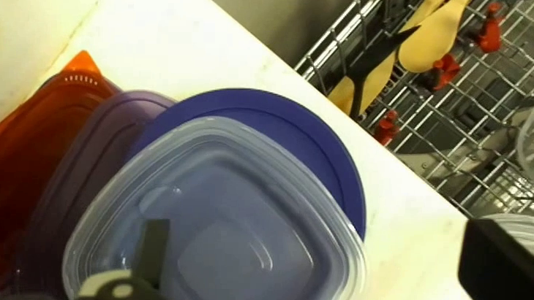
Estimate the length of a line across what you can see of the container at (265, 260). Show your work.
Physical size ≈ 20.0 cm
Opposite edges: (99, 194), (363, 268)
Apparent size = sqrt((363 - 99)^2 + (268 - 194)^2) = 274 px
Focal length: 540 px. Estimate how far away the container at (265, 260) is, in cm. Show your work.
Distance = focal length * physical size / apparent size = 540 * 20.0 / 274 = 39.4 cm
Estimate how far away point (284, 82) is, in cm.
43.2
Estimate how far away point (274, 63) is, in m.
0.435
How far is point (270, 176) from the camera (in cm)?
39.6
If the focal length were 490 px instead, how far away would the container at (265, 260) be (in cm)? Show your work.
Distance = focal length * physical size / apparent size = 490 * 20.0 / 274 = 35.8 cm
